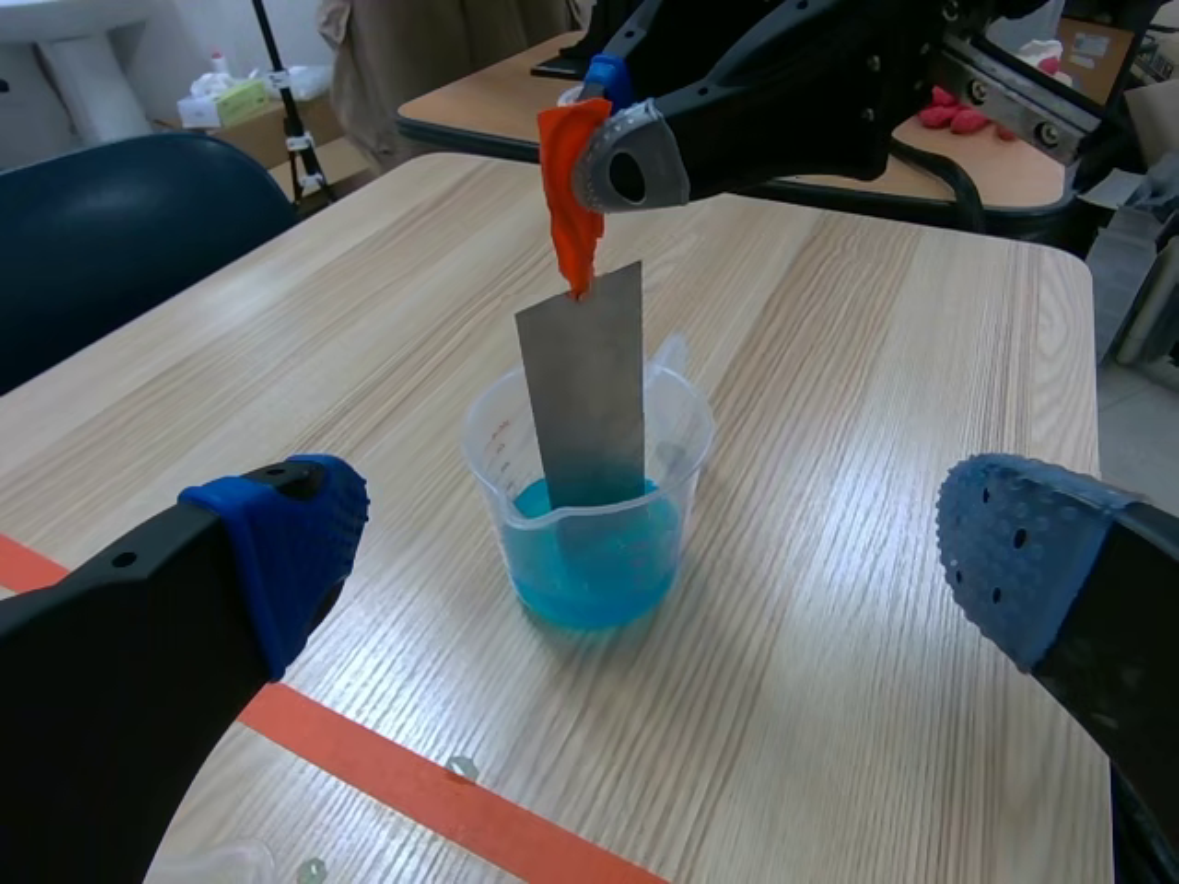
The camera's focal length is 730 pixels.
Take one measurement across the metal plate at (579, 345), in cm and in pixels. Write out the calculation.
Physical size ≈ 3.8 cm
Opposite edges: (530, 388), (642, 383)
Apparent size = √((642 − 530)² + (388 − 383)²) = 112 px
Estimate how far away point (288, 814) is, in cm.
25.3
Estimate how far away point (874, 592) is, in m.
0.314
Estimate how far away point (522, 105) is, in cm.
82.8
